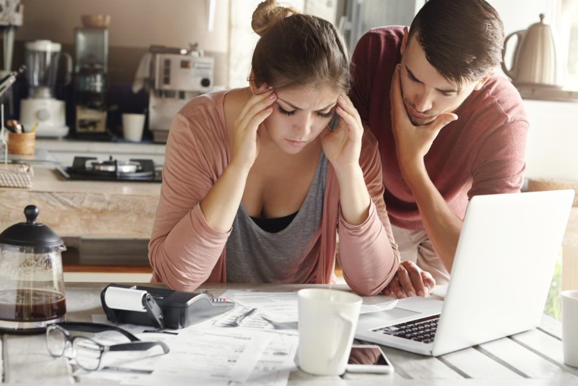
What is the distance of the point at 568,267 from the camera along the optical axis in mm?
1968

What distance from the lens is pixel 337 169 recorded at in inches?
51.6

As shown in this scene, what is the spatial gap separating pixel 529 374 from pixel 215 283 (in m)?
0.63

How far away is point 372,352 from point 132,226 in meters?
1.50

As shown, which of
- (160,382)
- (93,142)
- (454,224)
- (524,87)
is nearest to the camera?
(160,382)

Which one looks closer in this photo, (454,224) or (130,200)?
(454,224)

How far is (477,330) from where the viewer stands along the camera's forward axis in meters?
0.99

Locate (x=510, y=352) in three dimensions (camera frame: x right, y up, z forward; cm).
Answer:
(35, -25, 99)

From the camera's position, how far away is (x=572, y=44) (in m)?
2.87

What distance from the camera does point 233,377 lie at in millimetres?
802

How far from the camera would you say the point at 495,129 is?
5.24 feet

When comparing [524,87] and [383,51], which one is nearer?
[383,51]

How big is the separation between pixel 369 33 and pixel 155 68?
6.94ft

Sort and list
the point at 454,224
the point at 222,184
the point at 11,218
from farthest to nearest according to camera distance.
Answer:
the point at 11,218 → the point at 454,224 → the point at 222,184

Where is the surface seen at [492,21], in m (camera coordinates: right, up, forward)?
(0.46, 0.38, 1.42)

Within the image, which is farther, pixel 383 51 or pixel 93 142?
pixel 93 142

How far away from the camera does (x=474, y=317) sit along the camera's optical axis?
968 mm

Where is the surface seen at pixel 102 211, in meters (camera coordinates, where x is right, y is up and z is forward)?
(-0.65, -0.06, 2.21)

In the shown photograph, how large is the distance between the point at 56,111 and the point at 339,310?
3.26 meters

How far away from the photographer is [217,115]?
1.38 meters

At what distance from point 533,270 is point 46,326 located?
0.77 m

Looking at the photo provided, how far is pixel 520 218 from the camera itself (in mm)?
972

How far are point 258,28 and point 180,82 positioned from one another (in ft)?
7.46
